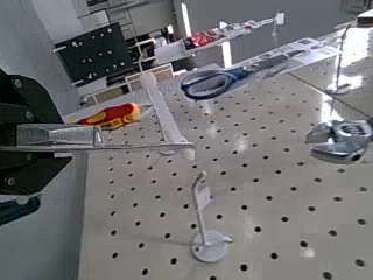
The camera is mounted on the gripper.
The estimated depth of pixel x=358, y=216 from the camera is 240 millimetres.
Seen from the camera, pixel x=66, y=67 lies at a depth of 4292 millimetres.
Looking through the camera, pixel x=316, y=206 is about 257 millimetres away.
The distance between the lens and pixel x=128, y=73 is 5247 millimetres.
By my estimate, pixel x=73, y=26 is 4760 millimetres from the camera.
Of pixel x=316, y=185 and pixel x=1, y=95, the one with the larger depth is pixel x=316, y=185.
The straight-line distance between pixel x=73, y=26 and pixel x=1, y=95 is 5552 millimetres.
The distance from pixel x=316, y=206 to pixel x=66, y=67 is 4804 millimetres.
